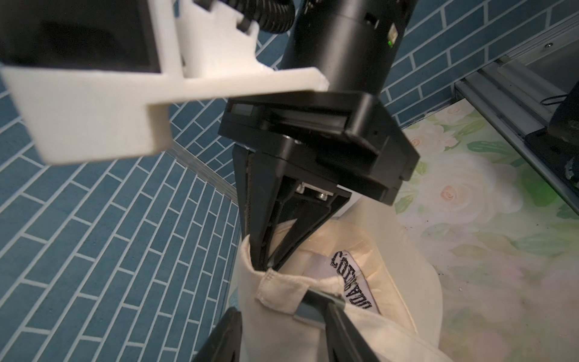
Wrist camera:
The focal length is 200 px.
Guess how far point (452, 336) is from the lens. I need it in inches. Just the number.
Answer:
11.1
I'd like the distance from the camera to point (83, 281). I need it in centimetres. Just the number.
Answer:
41.1
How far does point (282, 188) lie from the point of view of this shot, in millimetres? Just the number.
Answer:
99
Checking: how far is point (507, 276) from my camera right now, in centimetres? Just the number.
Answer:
27.9
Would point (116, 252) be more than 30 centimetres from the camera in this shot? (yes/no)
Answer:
yes
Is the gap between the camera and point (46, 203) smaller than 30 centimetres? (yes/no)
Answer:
no
